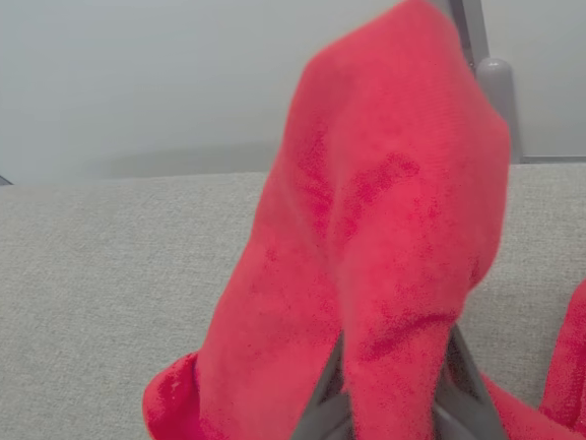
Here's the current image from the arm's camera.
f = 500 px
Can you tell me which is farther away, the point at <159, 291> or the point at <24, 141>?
The point at <24, 141> lies farther out.
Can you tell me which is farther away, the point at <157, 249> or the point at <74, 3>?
The point at <74, 3> lies farther out.
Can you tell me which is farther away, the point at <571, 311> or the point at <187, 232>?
The point at <187, 232> lies farther out.
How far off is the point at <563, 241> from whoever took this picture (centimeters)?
About 26.5 centimetres from the camera.
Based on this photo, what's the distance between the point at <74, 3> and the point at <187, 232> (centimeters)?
40.5 centimetres
